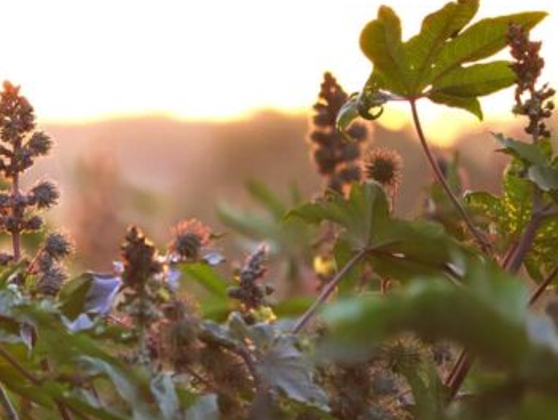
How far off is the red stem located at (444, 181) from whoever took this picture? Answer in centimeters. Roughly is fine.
I'd estimate 193 cm.
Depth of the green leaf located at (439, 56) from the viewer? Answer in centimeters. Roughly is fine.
Looks like 204 cm.
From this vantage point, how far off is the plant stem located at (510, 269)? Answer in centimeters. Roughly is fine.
The depth is 195 cm.
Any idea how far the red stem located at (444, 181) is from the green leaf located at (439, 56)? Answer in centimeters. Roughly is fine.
About 17 cm apart.
